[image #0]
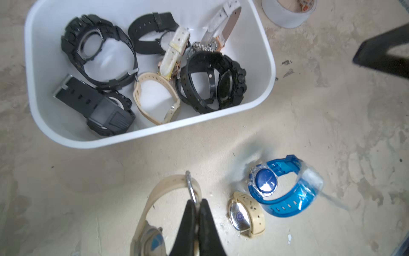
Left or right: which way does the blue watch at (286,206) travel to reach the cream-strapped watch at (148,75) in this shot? left
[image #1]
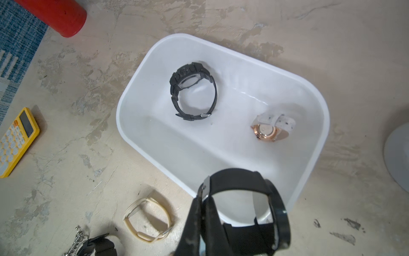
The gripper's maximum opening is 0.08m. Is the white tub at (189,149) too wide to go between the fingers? yes
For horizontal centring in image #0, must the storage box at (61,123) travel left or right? right
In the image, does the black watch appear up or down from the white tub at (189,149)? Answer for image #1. up
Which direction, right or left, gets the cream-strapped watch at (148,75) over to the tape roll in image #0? right
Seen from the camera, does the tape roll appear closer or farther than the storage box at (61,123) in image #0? farther
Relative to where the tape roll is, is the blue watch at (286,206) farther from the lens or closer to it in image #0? closer
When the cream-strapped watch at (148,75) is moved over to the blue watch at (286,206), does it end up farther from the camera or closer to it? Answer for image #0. closer
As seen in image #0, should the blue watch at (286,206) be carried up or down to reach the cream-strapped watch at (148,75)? up
